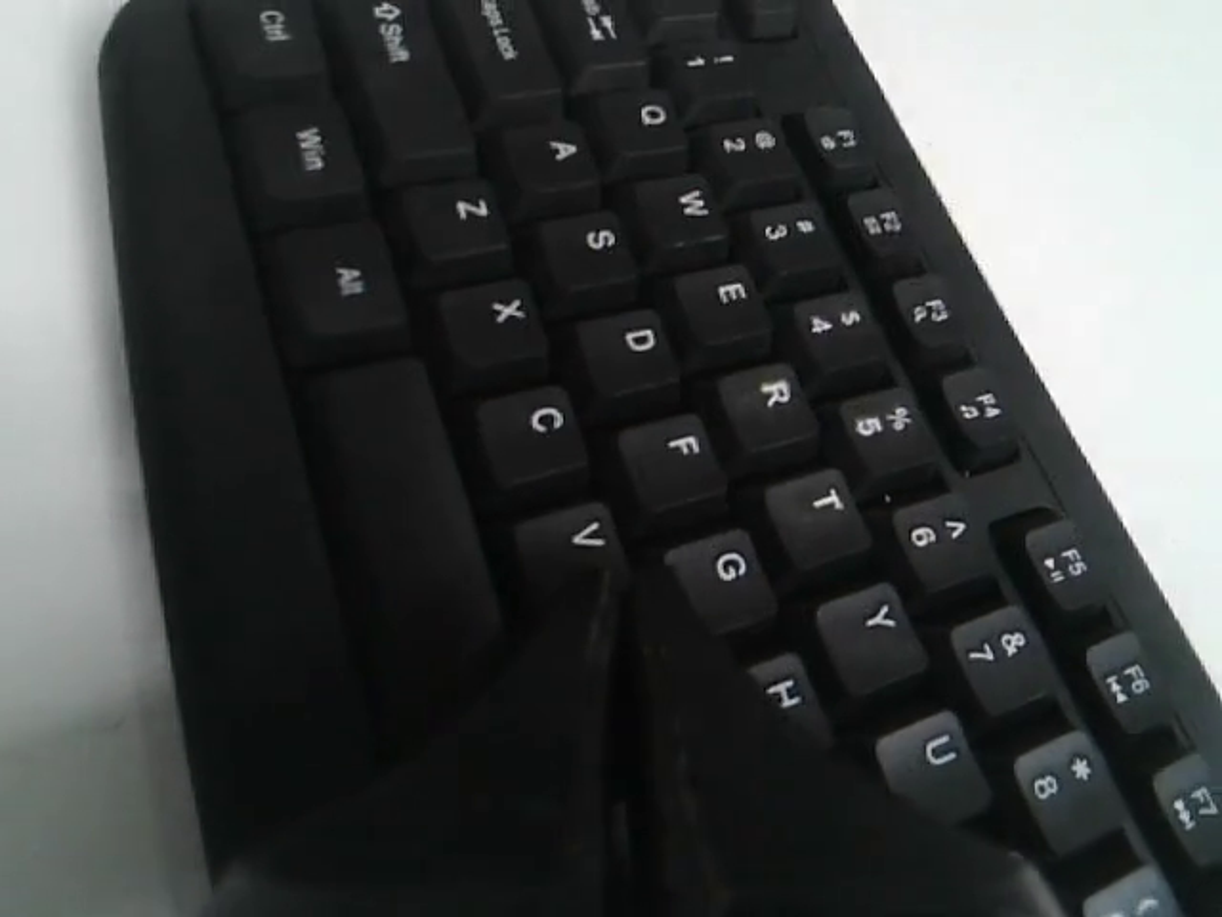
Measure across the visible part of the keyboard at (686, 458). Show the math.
Real size ≈ 15.1 cm
Edges: (142, 458), (1083, 458)
Apparent size = 1083 − 142 = 941 px
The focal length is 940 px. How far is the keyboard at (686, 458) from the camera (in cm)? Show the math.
Distance from the camera = focal length × real size / apparent size = 940 × 15.1 / 941 = 15.1 cm
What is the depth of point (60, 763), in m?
0.118
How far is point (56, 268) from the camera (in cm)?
14.4
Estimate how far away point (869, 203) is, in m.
0.174
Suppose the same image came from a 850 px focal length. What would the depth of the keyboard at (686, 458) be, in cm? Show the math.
Distance from the camera = focal length × real size / apparent size = 850 × 15.1 / 941 = 13.6 cm
